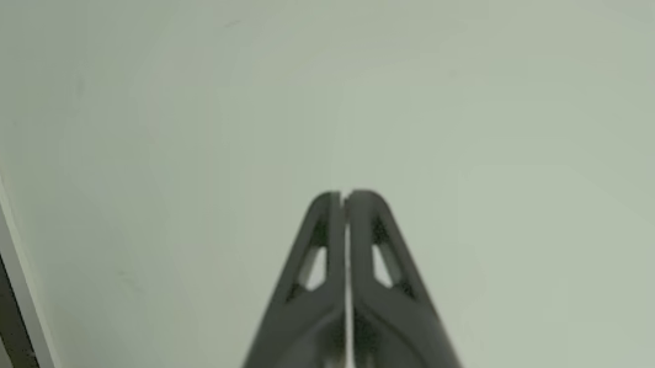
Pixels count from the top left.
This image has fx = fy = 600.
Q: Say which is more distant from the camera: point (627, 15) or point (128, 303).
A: Point (128, 303)
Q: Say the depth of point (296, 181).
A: 71.3 centimeters
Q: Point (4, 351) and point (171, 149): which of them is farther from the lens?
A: Point (4, 351)
